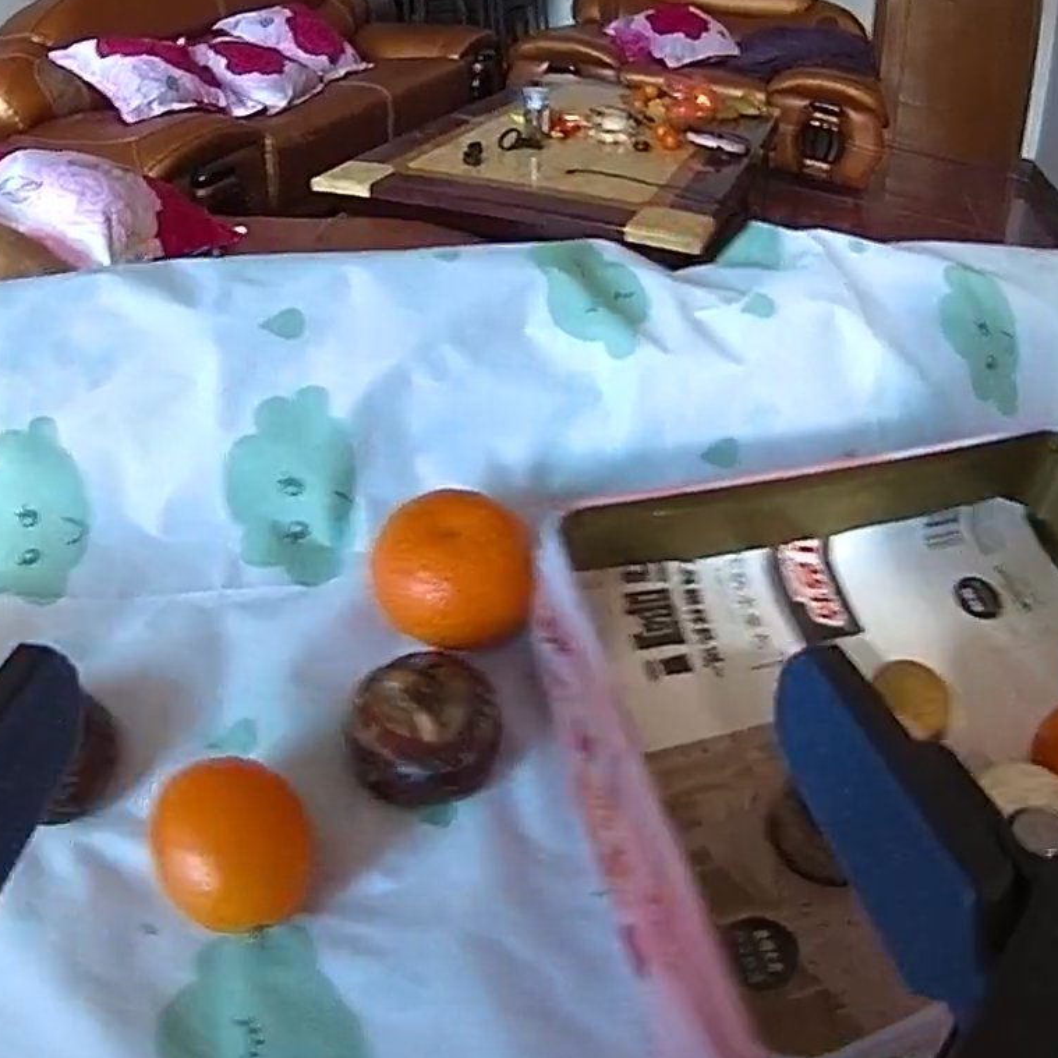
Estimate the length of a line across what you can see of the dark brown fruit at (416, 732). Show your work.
True size: about 3.8 cm
Opposite edges: (345, 742), (503, 720)
Size in pixels = sqrt((503 - 345)^2 + (742 - 720)^2) = 160 px
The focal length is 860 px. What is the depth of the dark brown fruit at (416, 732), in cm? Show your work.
Depth = focal length * true size / size in pixels = 860 * 3.8 / 160 = 20.4 cm
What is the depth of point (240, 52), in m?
2.51
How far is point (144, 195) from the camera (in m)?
1.33
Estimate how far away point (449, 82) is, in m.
3.12
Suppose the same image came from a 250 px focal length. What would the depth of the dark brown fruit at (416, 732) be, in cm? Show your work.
Depth = focal length * true size / size in pixels = 250 * 3.8 / 160 = 5.9 cm
